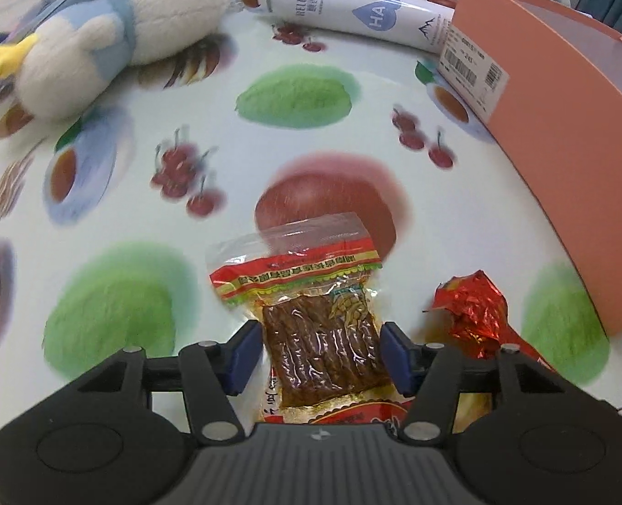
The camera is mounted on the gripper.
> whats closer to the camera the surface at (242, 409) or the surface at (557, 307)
surface at (242, 409)
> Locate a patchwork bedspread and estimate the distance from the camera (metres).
Not in this picture.
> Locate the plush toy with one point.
(106, 39)
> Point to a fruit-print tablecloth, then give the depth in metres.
(139, 190), 0.212 meters
